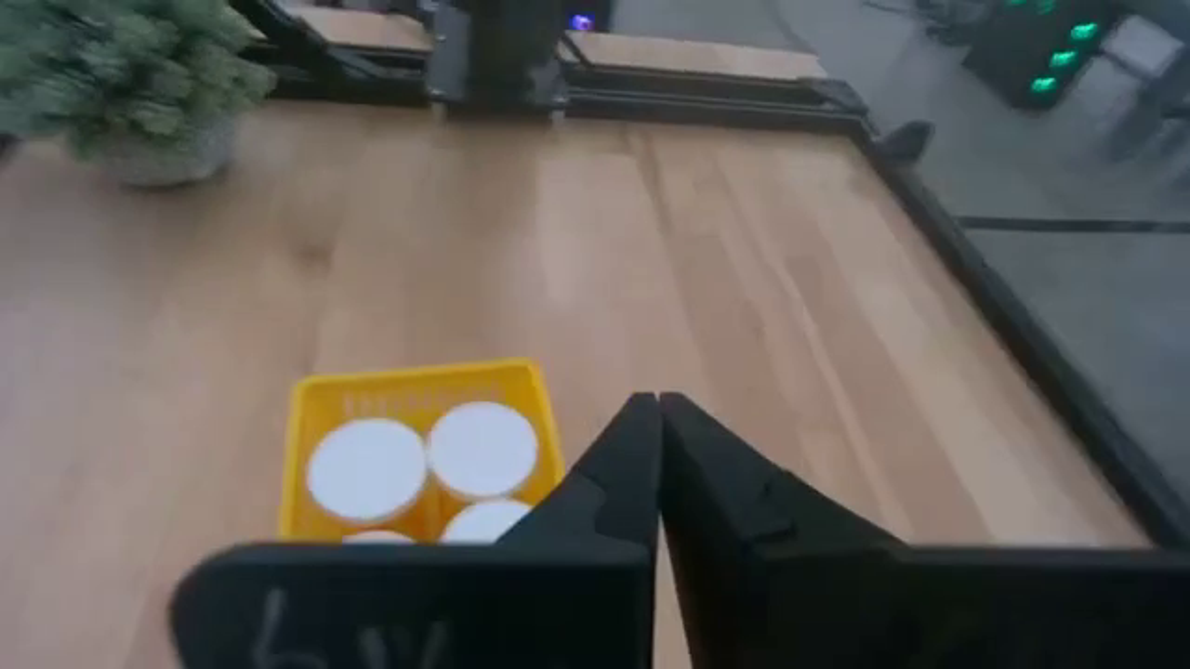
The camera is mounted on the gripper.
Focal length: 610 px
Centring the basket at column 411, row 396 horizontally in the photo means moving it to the right.
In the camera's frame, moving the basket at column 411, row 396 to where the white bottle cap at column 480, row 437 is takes 40 millimeters to the right, 13 millimeters down and 37 millimeters back.
